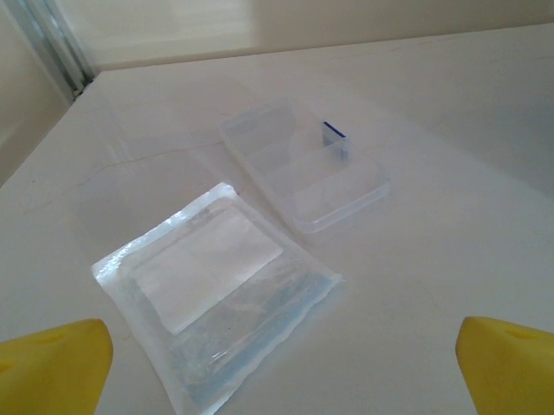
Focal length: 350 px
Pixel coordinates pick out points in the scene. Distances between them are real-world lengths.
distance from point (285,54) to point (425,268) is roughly 29.1cm
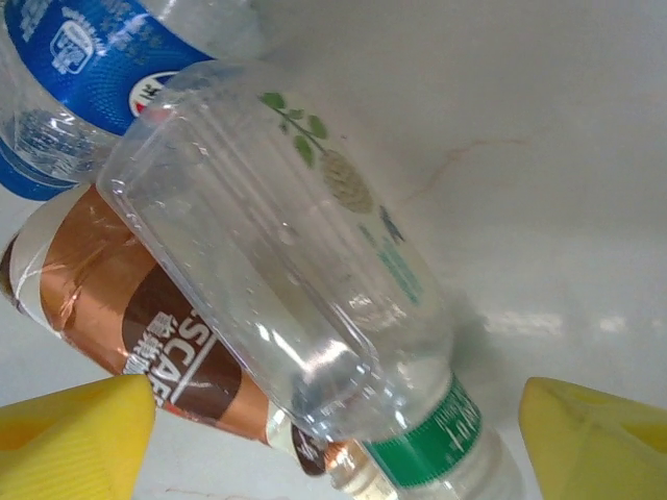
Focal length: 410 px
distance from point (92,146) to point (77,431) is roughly 9.0cm
